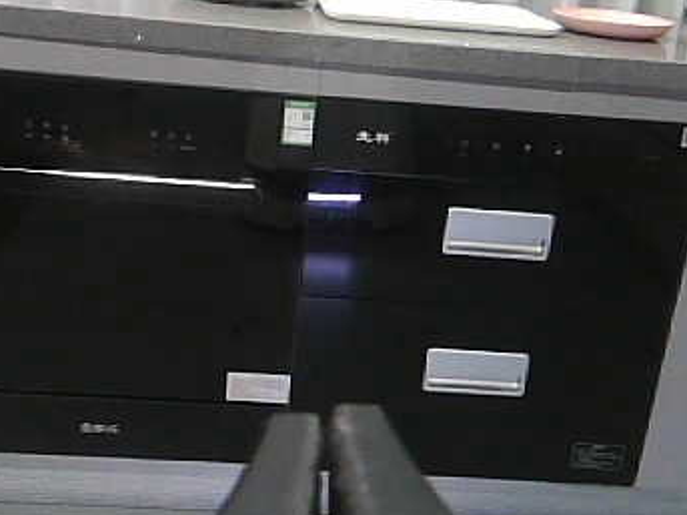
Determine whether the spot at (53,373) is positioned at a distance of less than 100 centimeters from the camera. nope
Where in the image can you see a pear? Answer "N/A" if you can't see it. N/A
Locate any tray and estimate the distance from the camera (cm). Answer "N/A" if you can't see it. (439,13), 162 centimeters
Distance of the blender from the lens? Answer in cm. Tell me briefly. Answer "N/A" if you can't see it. N/A
